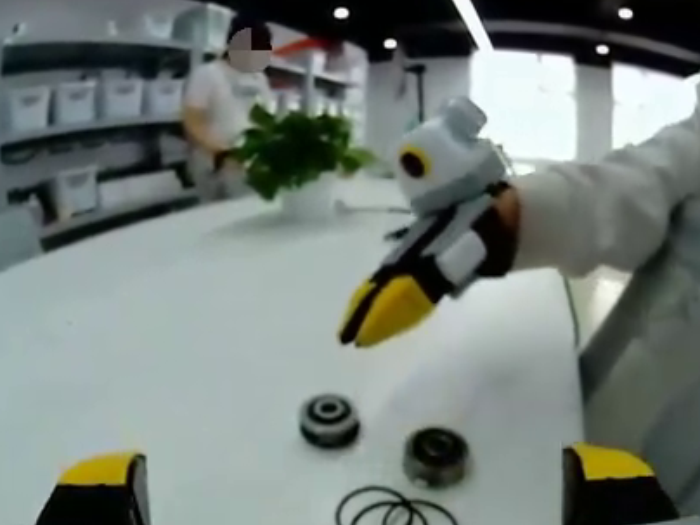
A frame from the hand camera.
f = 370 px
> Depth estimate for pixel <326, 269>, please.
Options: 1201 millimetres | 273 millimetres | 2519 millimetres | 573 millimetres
573 millimetres
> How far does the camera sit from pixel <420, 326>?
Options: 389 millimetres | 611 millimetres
389 millimetres
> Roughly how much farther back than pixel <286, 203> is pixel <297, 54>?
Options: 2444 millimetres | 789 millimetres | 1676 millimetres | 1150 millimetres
2444 millimetres
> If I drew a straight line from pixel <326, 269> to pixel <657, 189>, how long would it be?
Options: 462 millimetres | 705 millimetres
462 millimetres
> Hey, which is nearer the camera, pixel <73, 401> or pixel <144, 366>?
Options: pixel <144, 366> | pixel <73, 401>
pixel <73, 401>
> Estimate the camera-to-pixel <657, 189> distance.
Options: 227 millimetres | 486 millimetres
227 millimetres
